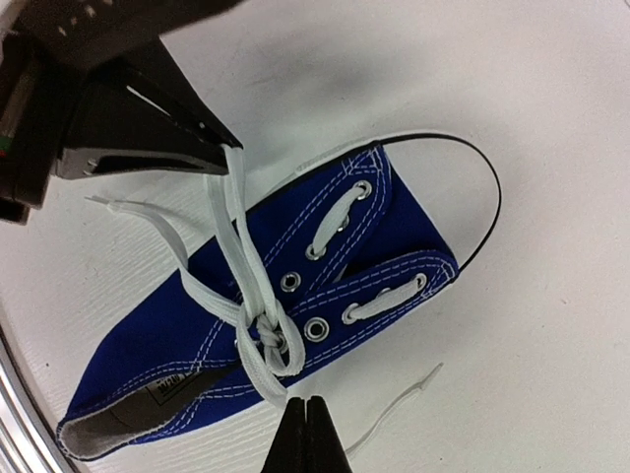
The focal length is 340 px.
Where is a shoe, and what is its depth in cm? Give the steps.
Position in the image: (375, 226)
Edge pixels: (232, 150), (297, 380)
Span in the image = √((297 − 232)² + (380 − 150)²) = 239 px
True span ≈ 9.9 cm
Distance = focal length × true span / span in the image = 340 × 9.9 / 239 = 14.1 cm
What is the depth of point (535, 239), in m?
0.188
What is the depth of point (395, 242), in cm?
14.5
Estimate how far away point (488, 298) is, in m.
0.186
